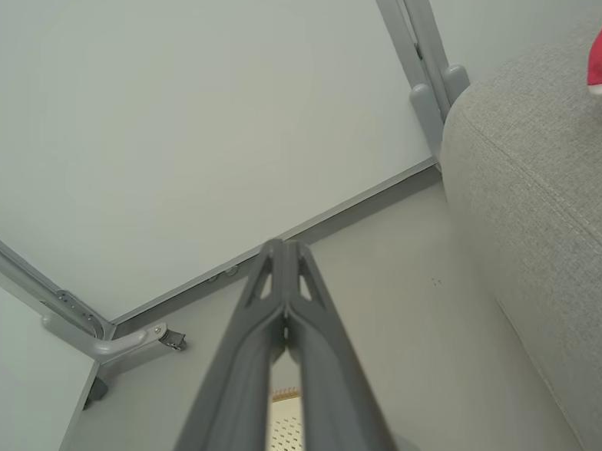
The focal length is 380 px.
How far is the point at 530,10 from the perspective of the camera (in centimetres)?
66.3

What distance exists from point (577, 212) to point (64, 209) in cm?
89.0

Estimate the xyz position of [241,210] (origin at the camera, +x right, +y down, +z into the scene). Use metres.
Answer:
(-0.134, -0.033, 0.839)

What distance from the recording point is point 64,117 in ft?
2.247

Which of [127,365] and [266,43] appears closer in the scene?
[266,43]

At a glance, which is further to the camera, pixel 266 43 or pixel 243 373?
pixel 266 43

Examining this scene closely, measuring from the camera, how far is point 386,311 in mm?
681

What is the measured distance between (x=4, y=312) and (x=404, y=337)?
792 mm

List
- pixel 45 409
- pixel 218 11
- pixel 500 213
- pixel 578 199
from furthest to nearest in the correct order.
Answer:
pixel 45 409
pixel 218 11
pixel 500 213
pixel 578 199

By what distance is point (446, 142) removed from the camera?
1.492 feet

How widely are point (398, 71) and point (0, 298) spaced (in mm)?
923

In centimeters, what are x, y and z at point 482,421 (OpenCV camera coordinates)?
(22.9, 24.8, 49.1)

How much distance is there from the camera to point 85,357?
33.95 inches

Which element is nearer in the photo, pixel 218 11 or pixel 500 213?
pixel 500 213

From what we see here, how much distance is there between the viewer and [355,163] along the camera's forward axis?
0.802 metres

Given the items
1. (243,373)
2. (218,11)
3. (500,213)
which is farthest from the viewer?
(218,11)

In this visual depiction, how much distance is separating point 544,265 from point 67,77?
0.766m

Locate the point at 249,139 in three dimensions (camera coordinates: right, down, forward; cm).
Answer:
(-10.3, -17.2, 75.0)

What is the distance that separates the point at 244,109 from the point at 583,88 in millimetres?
540

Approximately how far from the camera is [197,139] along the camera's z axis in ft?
2.424

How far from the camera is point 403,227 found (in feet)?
2.647

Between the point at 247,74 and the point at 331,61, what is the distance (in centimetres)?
15.4

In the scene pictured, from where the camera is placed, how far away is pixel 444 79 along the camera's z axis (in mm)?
711
